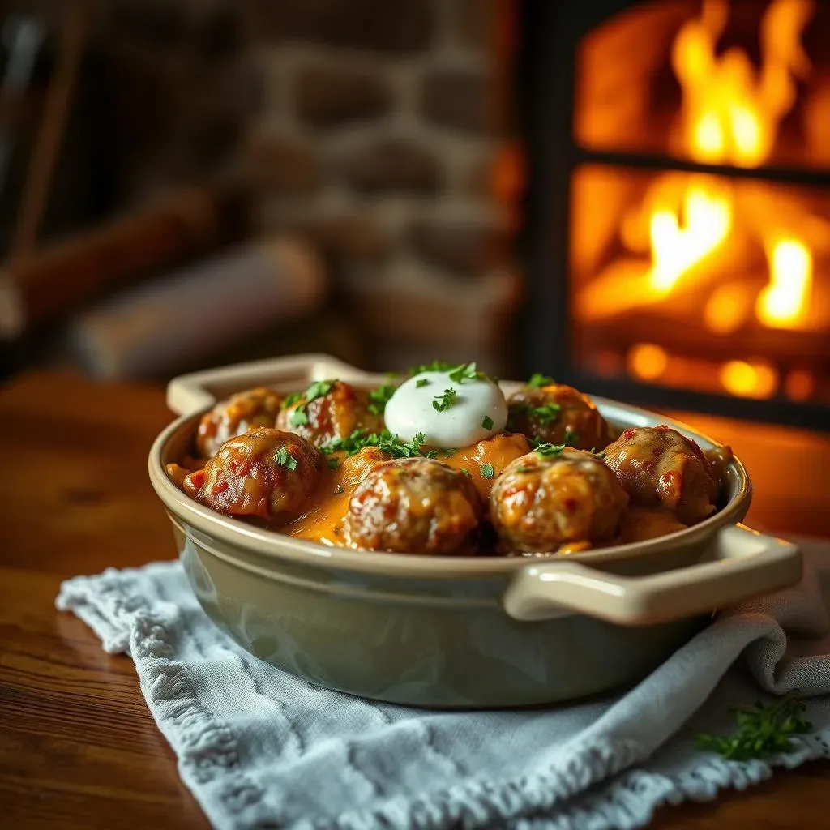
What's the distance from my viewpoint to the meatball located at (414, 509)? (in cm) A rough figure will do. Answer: 68
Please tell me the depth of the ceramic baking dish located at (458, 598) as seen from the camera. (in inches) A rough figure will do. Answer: 27
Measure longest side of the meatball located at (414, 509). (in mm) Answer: 48
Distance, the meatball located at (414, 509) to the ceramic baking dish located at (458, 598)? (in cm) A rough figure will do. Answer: 4
